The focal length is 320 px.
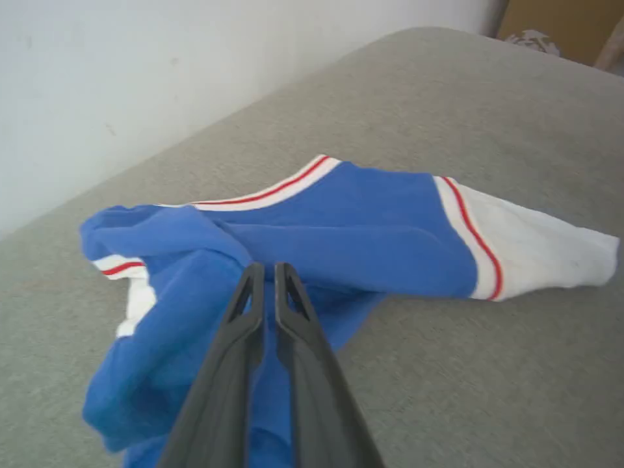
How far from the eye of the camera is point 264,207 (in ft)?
0.855

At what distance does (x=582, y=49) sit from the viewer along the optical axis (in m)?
0.810

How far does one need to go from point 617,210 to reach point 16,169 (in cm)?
63.6

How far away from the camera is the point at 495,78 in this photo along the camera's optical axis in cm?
42.8

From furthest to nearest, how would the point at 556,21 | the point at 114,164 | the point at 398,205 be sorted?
the point at 556,21 → the point at 114,164 → the point at 398,205

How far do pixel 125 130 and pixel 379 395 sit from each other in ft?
1.468

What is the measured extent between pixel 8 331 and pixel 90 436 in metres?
0.116

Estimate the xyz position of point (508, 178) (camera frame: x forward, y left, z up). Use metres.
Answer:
(0.301, -0.176, 0.050)

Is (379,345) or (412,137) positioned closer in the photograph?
(379,345)

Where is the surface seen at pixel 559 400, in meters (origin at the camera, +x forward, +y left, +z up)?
(0.203, -0.149, -0.100)

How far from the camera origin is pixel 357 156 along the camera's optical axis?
0.322 meters

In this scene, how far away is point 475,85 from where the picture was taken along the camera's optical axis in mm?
416

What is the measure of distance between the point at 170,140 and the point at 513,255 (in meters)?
0.464

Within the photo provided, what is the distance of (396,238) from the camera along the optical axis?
0.194 m

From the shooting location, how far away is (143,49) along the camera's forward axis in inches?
14.92

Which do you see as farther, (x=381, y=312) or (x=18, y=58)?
(x=18, y=58)

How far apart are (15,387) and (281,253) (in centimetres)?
20.0

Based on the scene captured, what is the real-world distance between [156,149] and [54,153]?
133 mm

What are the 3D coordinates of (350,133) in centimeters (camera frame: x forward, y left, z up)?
(34.9, -4.1, 10.8)

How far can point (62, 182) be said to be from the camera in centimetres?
40.3

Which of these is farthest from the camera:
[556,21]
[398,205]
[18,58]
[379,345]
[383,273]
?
[556,21]

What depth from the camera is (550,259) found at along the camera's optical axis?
215mm
